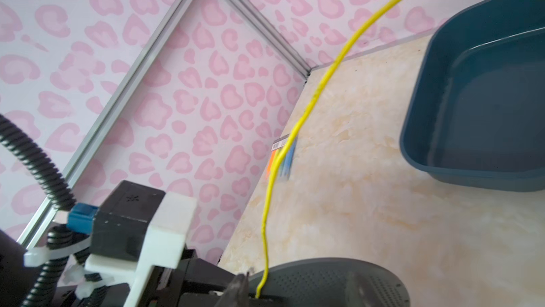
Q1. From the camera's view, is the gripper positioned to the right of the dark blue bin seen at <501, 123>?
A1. no

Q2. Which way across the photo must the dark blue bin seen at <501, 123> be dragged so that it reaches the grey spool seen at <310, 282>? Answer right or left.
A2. left

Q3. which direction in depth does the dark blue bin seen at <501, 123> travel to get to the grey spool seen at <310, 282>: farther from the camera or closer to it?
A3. closer

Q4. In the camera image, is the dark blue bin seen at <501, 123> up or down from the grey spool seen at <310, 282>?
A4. up

